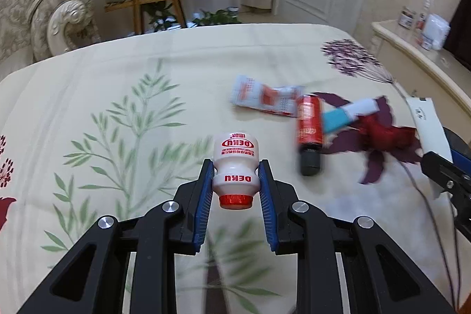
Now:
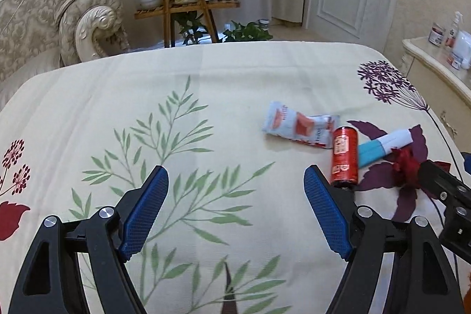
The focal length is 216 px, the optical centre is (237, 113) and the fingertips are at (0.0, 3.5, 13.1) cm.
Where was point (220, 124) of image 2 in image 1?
[191, 99]
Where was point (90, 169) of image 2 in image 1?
[71, 152]
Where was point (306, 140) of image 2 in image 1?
[272, 109]
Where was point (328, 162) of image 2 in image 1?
[293, 128]
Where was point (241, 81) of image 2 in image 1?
[210, 60]
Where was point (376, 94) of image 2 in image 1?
[341, 68]
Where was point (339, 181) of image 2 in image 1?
[305, 143]
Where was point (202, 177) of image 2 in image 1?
[176, 149]
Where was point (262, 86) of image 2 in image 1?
[230, 64]
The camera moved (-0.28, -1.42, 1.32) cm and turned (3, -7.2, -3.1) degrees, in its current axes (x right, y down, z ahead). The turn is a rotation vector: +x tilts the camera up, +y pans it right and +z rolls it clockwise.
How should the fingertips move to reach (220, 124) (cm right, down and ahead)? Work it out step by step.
In image 1: (191, 99)
Lens distortion: small
Without the rotation = (191, 99) rotated by (-3, 7.2, 3.1) degrees = (219, 109)
Disparity in y = 109 - 124 = -15 px
Pixels from centre = 109 - 113 = -4 px
Depth = (focal length * move down - pixels from centre * move ahead) / disparity = (216 * (-1.42) - (-4) * 1.32) / (-15) = (-306.72 - (-5.28)) / (-15) = -301.44 / (-15) = 20.1 cm
Right of the camera = (x - centre x) * depth / focal length = (220 - 237) * 20.1 / 216 = -1.6 cm
Down from the camera = (y - centre y) * depth / focal length = (124 - 113) * 20.1 / 216 = 1.0 cm
Offset = (right, down, depth) - fingertips = (-1.6, 1.0, 20.1) - (0.0, 3.5, 13.1) = (-1.6, -2.5, 7.0) cm
Would the fingertips close on that exact spot? no
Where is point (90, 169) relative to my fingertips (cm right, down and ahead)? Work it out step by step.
In image 1: (71, 152)
Lens distortion: too large to triangulate
Estimated depth: about 16.7 cm
Right of the camera: about -14.1 cm
Down from the camera: about 5.3 cm
Offset = (right, down, depth) - fingertips = (-14.1, 5.3, 16.7) - (0.0, 3.5, 13.1) = (-14.1, 1.8, 3.6) cm
Would the fingertips close on that exact spot? no
